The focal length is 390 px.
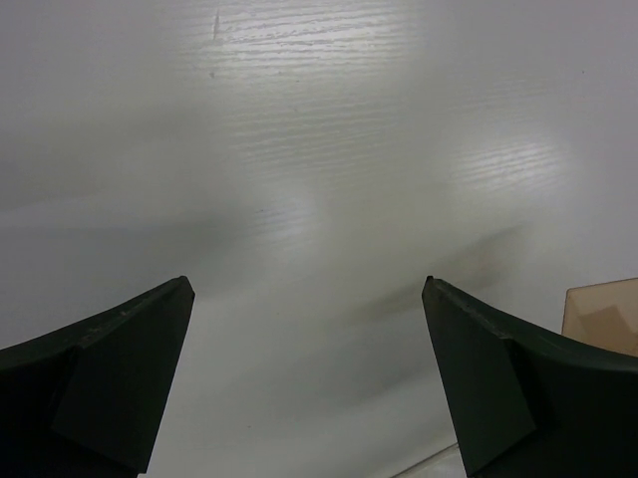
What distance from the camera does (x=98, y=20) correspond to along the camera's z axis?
152mm

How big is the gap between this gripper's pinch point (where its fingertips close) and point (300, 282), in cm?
9.8

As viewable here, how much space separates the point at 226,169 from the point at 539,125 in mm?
226

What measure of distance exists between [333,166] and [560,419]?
0.177m

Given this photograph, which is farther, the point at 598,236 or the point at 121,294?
the point at 598,236

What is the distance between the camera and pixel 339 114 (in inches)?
8.31

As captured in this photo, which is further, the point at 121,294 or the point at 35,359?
the point at 121,294

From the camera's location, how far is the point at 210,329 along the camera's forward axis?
233 mm

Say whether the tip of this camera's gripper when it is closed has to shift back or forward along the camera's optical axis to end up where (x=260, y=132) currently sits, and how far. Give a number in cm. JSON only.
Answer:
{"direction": "forward", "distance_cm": 4.9}

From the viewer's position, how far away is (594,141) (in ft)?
1.029

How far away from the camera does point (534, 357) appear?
74 mm

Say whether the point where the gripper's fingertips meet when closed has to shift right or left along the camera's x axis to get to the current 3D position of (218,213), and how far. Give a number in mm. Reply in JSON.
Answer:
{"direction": "left", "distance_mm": 48}

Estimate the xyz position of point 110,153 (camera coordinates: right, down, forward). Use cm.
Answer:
(-9.5, -3.8, 17.3)

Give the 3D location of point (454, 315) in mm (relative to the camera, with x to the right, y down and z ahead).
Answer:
(39, 23, 117)

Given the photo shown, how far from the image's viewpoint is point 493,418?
0.298ft

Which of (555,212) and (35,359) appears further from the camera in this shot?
(555,212)

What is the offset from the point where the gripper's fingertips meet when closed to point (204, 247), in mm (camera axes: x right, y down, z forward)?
(-57, -14, 61)

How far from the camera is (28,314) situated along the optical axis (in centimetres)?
18.6

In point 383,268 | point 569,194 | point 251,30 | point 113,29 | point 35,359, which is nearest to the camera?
point 35,359

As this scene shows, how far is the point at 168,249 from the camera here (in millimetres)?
202

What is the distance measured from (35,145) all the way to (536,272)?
0.377 metres

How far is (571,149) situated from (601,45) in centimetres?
7.4

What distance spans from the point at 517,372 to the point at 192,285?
177 mm

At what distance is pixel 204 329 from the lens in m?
0.231

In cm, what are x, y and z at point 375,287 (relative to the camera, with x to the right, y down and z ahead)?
(3.7, 3.4, 27.7)

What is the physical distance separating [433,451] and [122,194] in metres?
0.397

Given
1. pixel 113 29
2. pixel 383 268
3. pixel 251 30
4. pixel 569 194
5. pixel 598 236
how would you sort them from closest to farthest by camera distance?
pixel 113 29, pixel 251 30, pixel 383 268, pixel 569 194, pixel 598 236
